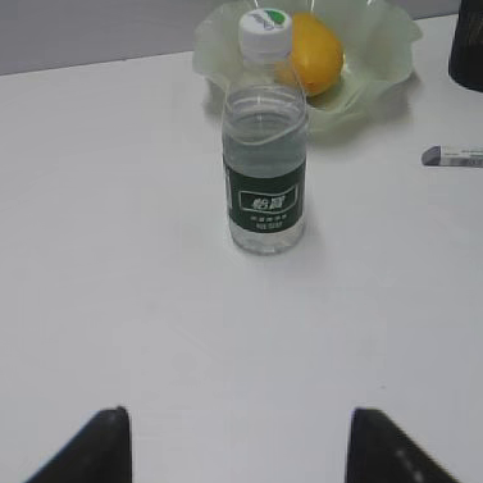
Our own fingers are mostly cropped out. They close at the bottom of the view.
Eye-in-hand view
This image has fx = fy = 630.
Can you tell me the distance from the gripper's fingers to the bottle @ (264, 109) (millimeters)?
318 millimetres
